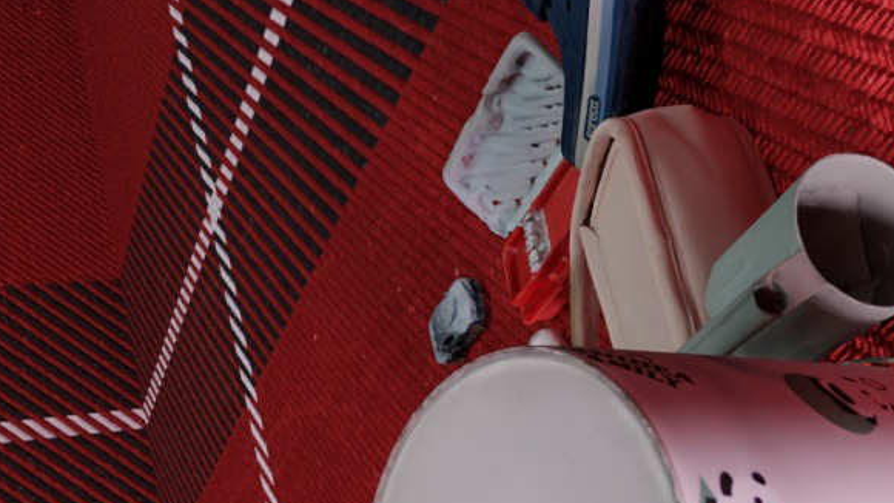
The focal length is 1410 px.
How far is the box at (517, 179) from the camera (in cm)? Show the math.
Edges: (534, 37), (512, 305)
Physical size ≈ 19.7 cm
Size in the image = √((534 - 512)² + (305 - 37)²) = 269 px
Depth = focal length · physical size / size in the image = 1410 · 19.7 / 269 = 103.3 cm
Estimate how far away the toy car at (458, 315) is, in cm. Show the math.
Edges: (482, 288), (434, 355)
Physical size ≈ 7.4 cm
Size in the image = √((482 - 434)² + (355 - 288)²) = 82 px
Depth = focal length · physical size / size in the image = 1410 · 7.4 / 82 = 127.2 cm
